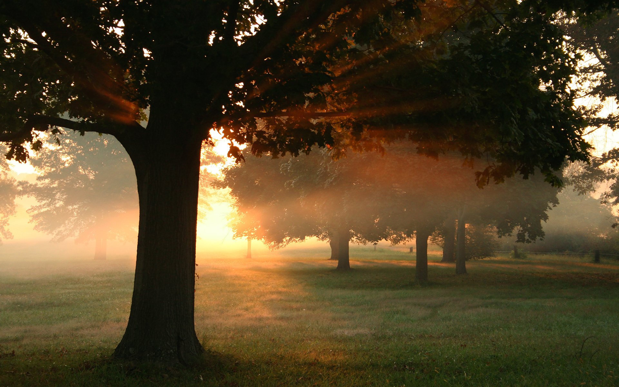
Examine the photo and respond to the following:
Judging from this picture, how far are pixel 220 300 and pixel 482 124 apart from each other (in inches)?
534

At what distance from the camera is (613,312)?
46.1 ft

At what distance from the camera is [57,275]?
2911cm

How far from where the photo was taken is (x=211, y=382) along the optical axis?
651 centimetres

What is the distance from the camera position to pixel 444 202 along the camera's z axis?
859 inches

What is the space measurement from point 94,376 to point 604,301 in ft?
56.2

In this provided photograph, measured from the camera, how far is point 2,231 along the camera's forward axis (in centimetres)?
5116

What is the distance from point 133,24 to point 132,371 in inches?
199

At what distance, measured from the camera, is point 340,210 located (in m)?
24.3

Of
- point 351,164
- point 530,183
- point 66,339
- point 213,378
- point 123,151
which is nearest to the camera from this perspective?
point 213,378

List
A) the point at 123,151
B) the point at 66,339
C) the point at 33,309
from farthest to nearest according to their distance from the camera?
the point at 123,151 → the point at 33,309 → the point at 66,339

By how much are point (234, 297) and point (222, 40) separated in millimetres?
14007

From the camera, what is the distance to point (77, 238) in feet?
162

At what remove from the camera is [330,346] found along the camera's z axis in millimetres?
9258

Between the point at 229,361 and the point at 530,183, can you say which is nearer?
the point at 229,361

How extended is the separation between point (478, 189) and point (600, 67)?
7907mm

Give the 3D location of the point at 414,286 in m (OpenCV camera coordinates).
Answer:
(5.11, 4.53, 22.42)

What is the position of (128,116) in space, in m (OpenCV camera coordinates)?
(-3.00, -1.28, 7.63)

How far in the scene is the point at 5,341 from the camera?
33.7ft

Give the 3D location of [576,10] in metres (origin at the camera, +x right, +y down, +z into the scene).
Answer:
(4.20, -2.87, 7.23)

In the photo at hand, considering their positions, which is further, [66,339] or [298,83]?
[66,339]

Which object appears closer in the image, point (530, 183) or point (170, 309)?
point (170, 309)

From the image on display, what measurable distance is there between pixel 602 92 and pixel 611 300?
9.88 metres
